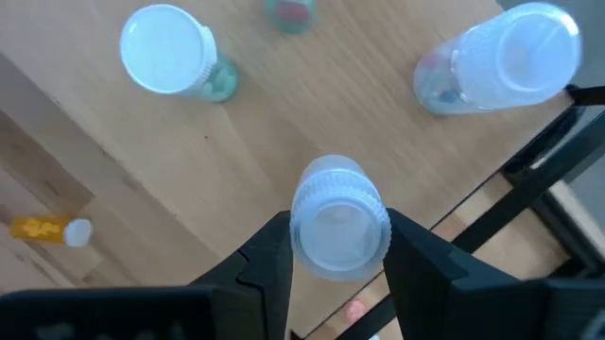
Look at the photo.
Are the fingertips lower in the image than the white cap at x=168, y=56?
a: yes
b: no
a
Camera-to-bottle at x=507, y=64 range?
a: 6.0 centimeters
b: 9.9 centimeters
b
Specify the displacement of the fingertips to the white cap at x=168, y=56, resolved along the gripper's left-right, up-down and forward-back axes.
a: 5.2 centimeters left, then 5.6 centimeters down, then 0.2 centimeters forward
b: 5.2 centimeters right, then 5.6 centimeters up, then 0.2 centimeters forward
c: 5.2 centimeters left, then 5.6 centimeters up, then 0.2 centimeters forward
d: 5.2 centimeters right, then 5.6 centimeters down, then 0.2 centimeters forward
c
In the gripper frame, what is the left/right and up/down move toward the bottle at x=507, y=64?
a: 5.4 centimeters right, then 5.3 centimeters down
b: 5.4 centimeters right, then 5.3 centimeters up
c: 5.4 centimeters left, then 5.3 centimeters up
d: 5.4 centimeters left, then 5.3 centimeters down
b
